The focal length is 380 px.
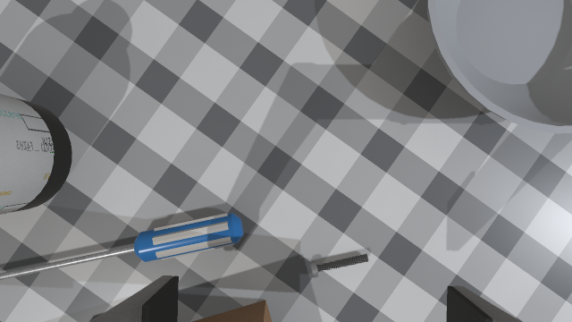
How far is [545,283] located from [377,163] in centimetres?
10.1

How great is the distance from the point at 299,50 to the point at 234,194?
76mm

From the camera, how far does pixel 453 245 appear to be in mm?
187

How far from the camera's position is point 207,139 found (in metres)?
0.185

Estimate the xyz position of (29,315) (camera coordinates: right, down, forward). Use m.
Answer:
(-0.122, 0.073, 0.183)

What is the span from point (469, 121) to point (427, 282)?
0.265ft

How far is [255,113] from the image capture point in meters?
0.186

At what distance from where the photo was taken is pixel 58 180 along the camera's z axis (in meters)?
0.178

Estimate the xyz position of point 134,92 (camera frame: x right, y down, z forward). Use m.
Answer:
(-0.073, -0.033, 0.185)

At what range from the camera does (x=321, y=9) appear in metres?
0.187

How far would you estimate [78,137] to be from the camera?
18.4cm

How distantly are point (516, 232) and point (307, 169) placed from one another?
106 millimetres

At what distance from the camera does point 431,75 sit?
0.187 m

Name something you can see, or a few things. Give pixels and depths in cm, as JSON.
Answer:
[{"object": "bolt", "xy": [337, 264], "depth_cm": 18.1}, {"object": "bowl", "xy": [509, 56], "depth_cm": 18.4}, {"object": "screwdriver", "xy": [163, 242], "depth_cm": 17.0}]

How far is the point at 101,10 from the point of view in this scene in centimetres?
18.5
